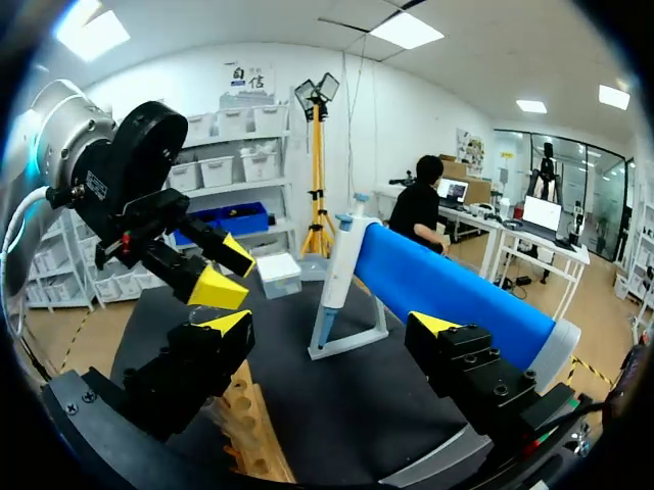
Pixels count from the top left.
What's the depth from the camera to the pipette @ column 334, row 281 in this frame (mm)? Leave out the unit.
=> 253
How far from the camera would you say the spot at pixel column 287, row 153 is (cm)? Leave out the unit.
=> 205.7
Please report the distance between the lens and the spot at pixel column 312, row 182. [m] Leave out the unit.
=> 2.405
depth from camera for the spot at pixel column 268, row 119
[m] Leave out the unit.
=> 1.554
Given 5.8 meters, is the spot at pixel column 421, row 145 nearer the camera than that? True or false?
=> True.
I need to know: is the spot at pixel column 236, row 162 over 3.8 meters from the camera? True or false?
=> False.
